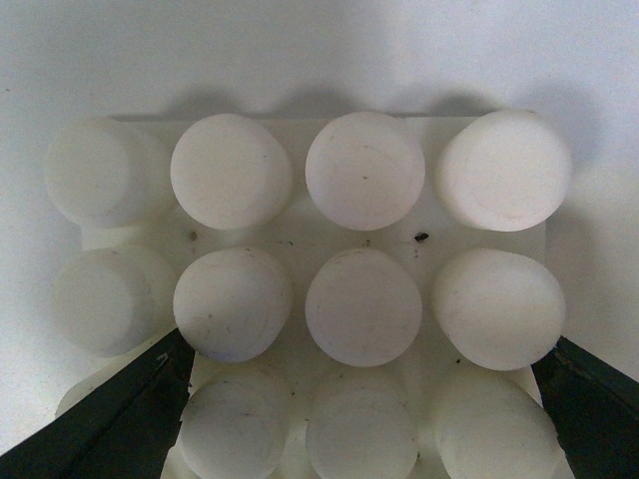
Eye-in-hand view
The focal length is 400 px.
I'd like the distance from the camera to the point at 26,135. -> Close to 0.108m.
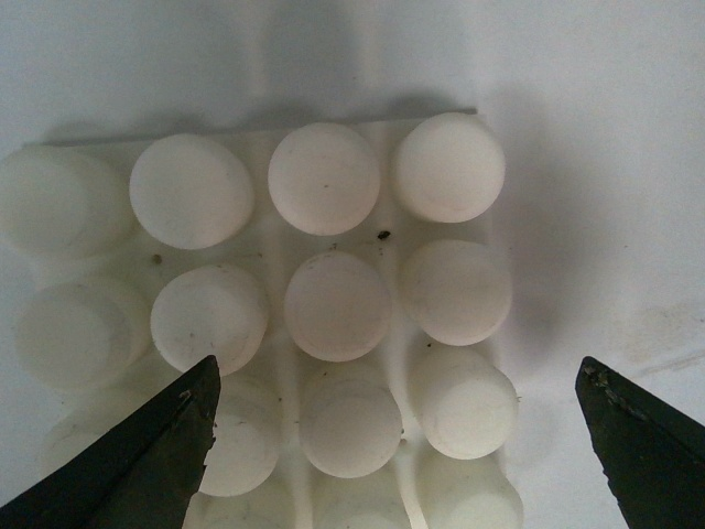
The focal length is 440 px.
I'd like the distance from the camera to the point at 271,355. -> Close to 0.127m.
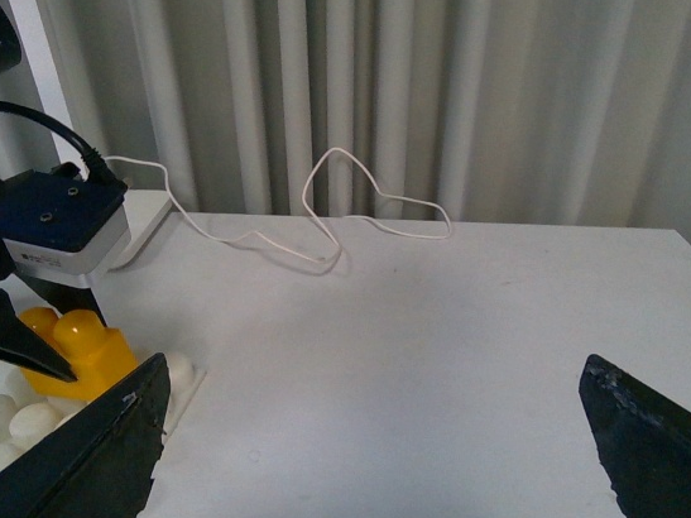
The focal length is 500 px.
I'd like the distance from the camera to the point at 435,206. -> Close to 0.588m.
